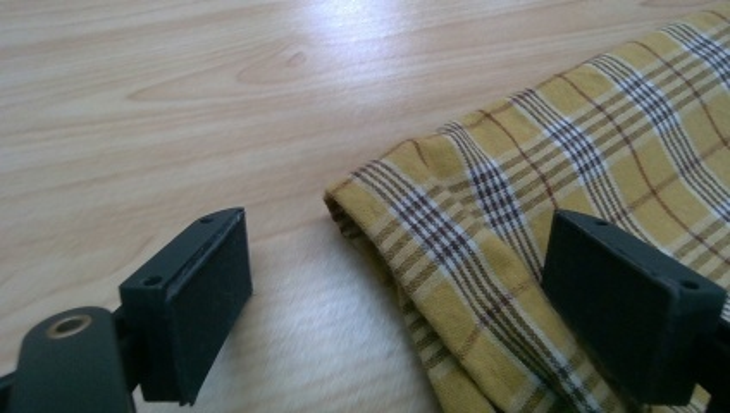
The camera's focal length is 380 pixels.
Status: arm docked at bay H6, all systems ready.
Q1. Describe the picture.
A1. A yellow plaid cloth lies on a light wood-grain surface, with two dark gripper fingers in the foreground.

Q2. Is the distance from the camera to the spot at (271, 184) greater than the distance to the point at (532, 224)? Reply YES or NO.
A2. YES.

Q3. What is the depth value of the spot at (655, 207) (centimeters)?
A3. 10.1

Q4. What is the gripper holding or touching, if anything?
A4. It isn't clearly holding anything, though its right finger is at or over the plaid cloth.

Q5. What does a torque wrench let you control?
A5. How tightly a fastener is turned

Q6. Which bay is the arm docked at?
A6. The arm is docked at bay H6.

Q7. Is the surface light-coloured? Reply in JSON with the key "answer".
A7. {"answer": "yes"}

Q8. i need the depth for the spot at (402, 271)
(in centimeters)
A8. 8.2

